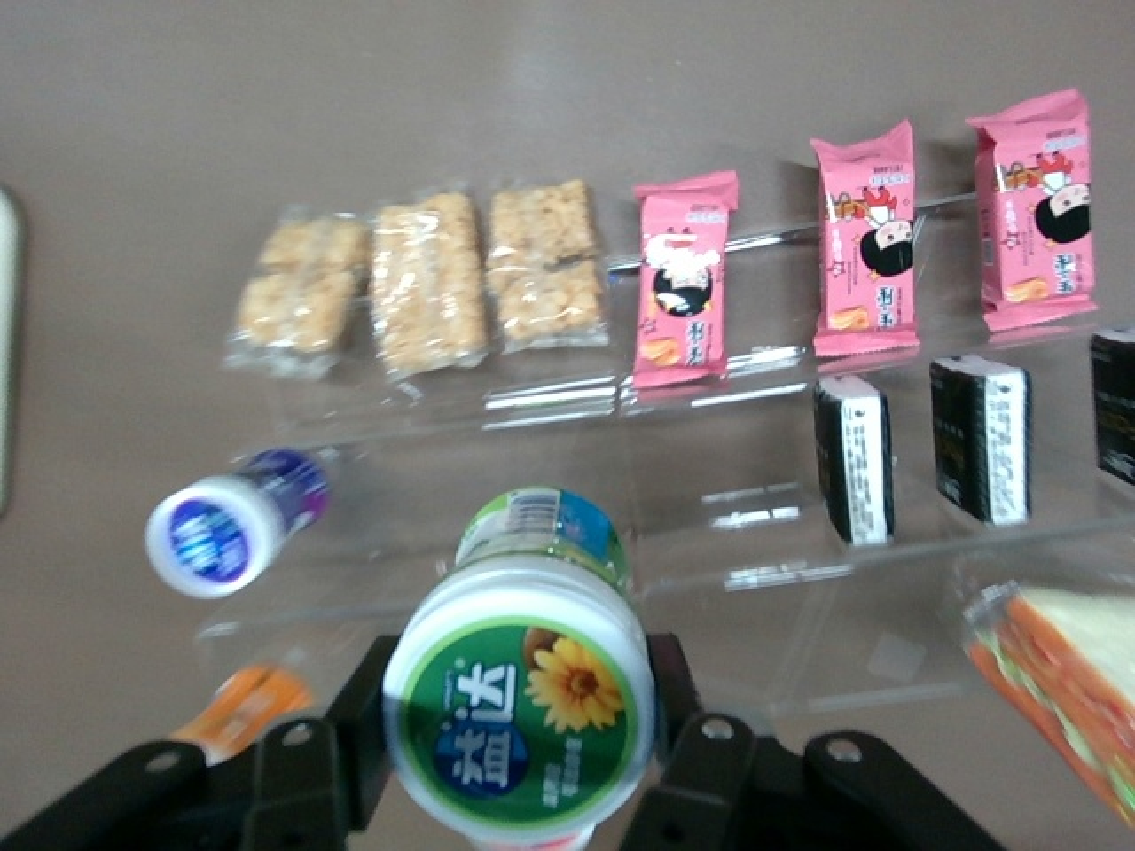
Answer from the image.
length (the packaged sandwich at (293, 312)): 10.8 cm
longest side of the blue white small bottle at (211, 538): 9.6 cm
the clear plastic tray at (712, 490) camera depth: 47.3 cm
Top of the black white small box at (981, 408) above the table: 14.1 cm
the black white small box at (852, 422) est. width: 3.5 cm
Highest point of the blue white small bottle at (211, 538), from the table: 17.0 cm
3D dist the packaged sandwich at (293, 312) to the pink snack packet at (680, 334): 23.5 cm
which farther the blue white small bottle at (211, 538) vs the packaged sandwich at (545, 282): The packaged sandwich
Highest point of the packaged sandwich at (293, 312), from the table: 6.2 cm
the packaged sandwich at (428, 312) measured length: 10.5 cm
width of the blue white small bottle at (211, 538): 5.0 cm
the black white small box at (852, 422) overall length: 8.3 cm
